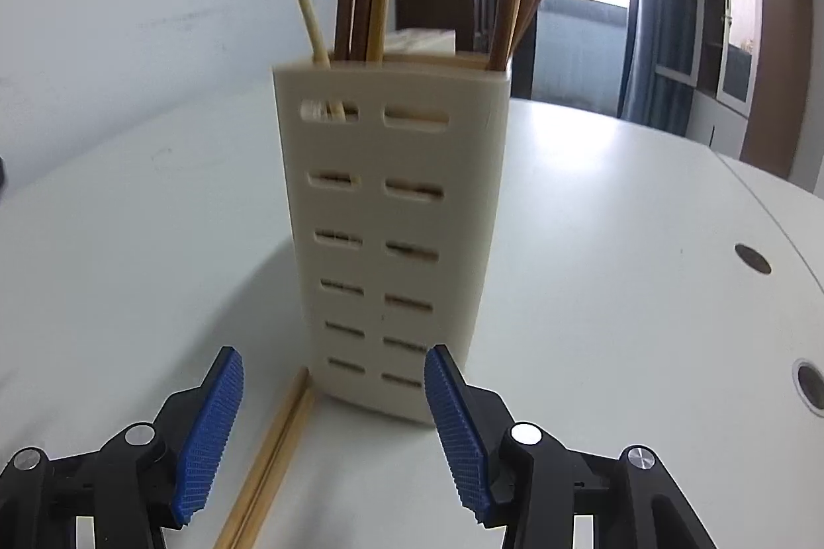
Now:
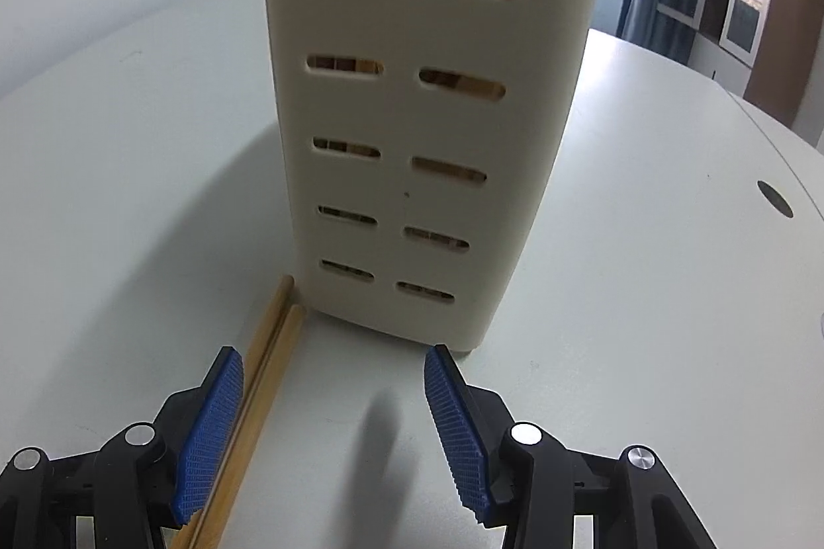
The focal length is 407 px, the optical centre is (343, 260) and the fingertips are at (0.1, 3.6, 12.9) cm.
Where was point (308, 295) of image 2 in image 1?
[319, 380]
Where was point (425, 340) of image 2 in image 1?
[411, 422]
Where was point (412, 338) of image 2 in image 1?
[401, 421]
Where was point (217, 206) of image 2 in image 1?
[247, 308]
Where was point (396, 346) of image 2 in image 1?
[392, 423]
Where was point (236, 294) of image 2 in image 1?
[261, 385]
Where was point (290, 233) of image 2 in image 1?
[304, 326]
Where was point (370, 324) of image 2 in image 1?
[368, 409]
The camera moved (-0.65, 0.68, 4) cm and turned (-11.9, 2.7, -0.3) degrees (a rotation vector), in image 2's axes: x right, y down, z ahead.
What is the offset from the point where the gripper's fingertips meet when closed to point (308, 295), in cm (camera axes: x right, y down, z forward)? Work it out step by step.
In image 1: (319, 380)
Lens distortion: small
Corrected for the turn = (319, 380) rotated by (11.9, -2.7, 0.3) degrees = (301, 292)
Shift in x = 301 − 308 = -7 px, too small to triangulate
Estimated depth ≈ 14.2 cm
Right of the camera = (x − centre x) × depth ÷ focal length = (308 − 343) × 14.2 ÷ 407 = -1.2 cm
Down from the camera = (y − centre y) × depth ÷ focal length = (295 − 260) × 14.2 ÷ 407 = 1.2 cm
Offset = (right, down, depth) − fingertips = (-1.2, 1.2, 14.2) − (0.1, 3.6, 12.9) = (-1.3, -2.4, 1.3) cm
Between the fingers? no
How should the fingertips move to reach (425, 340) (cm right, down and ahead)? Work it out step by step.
In image 1: (411, 422)
Lens distortion: too large to triangulate
Estimated depth ≈ 13.5 cm
Right of the camera ≈ 2.8 cm
Down from the camera ≈ 2.8 cm
Offset = (right, down, depth) − fingertips = (2.8, 2.8, 13.5) − (0.1, 3.6, 12.9) = (2.7, -0.8, 0.6) cm
Between the fingers? maybe
